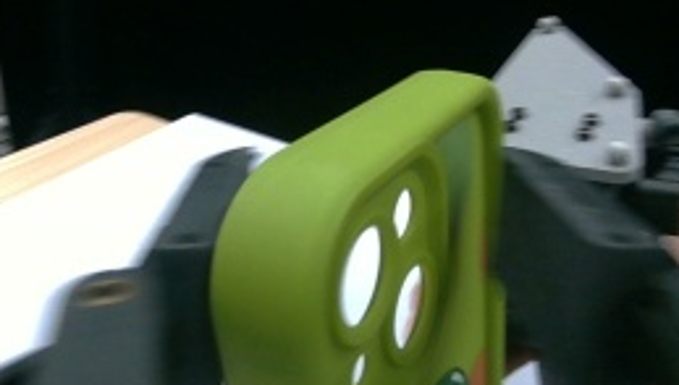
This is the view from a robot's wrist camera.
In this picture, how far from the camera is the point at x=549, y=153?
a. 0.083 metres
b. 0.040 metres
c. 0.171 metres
c
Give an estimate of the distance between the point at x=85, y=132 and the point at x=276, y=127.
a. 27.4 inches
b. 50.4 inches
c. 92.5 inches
a
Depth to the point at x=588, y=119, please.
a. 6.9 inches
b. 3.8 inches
a
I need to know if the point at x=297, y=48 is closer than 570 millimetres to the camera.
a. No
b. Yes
a
